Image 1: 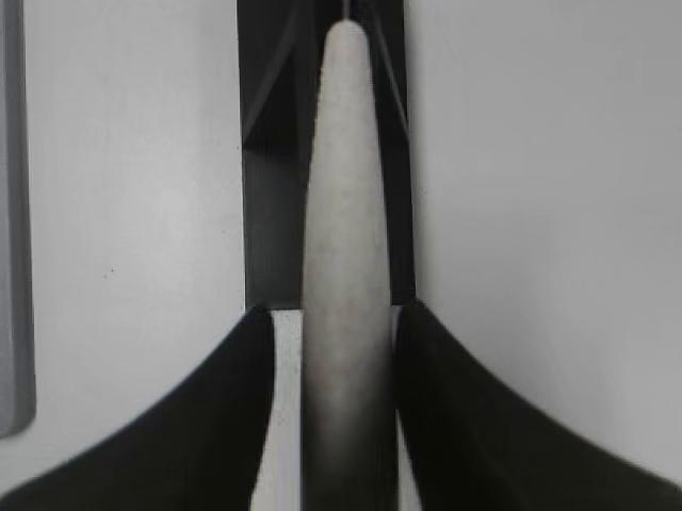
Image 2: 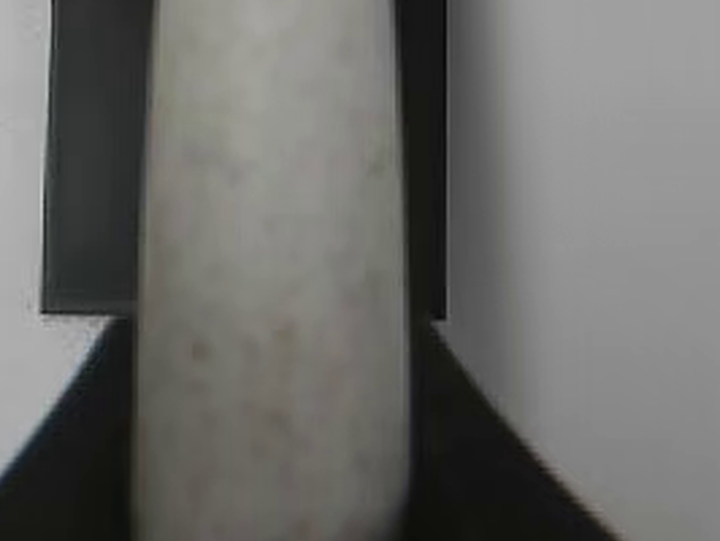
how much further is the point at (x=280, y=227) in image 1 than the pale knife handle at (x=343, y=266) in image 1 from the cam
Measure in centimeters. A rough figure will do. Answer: 14
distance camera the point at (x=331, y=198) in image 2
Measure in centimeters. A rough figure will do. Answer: 9
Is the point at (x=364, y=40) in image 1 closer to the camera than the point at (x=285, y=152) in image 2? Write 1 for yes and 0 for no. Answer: 0
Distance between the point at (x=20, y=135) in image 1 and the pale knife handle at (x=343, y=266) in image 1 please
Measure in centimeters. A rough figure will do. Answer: 21
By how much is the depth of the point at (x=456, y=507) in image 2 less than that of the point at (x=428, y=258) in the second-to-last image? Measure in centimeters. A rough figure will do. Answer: 16
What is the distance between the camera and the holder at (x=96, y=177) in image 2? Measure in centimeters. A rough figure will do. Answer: 25
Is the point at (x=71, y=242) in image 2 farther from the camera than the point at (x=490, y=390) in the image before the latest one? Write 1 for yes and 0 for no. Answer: 1
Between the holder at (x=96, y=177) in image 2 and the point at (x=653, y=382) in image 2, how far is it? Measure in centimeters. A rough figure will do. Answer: 12
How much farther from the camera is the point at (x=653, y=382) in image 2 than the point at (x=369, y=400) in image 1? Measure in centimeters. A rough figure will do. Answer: 17
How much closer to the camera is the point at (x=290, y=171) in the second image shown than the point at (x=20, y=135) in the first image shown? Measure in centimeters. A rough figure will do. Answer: 15
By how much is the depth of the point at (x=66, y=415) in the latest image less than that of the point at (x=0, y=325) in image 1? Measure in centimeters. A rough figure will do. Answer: 13
